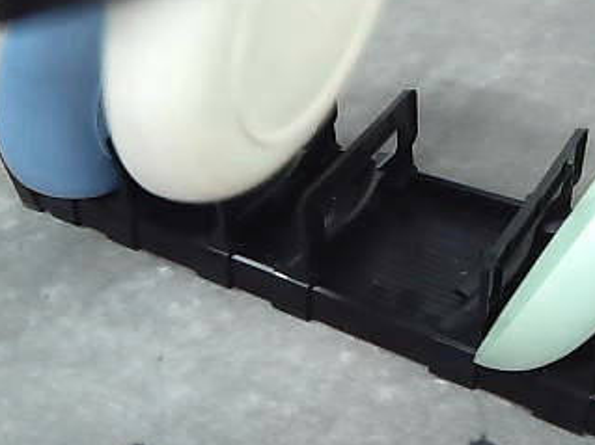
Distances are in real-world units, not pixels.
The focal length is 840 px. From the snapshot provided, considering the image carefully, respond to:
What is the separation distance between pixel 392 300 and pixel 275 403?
8.1cm

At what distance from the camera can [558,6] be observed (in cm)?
62.6

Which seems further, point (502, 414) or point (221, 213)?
point (221, 213)

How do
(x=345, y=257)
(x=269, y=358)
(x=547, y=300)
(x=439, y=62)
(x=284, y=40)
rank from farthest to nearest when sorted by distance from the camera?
(x=439, y=62)
(x=345, y=257)
(x=269, y=358)
(x=284, y=40)
(x=547, y=300)

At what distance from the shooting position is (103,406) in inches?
15.97

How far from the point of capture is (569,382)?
0.35m

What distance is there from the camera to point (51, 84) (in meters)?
0.40

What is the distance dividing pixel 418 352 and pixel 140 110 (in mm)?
177

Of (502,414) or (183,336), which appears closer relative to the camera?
(502,414)

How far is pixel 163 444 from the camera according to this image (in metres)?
0.38

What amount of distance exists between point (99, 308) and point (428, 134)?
228mm

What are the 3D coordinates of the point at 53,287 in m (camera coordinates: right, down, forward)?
(-0.138, 0.037, 0.476)

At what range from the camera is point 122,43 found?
0.29 metres

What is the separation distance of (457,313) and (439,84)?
0.737 feet

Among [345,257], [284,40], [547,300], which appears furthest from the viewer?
[345,257]

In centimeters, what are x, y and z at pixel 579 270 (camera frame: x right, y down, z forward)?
(8.7, 1.5, 25.8)

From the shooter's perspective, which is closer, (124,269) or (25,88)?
(25,88)

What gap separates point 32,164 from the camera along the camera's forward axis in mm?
430

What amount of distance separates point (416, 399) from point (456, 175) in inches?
6.46

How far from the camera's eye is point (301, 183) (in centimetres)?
48.1

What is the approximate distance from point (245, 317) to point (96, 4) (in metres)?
0.21

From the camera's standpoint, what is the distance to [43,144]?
16.50 inches

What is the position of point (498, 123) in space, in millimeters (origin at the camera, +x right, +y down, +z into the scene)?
(126, -62, 532)
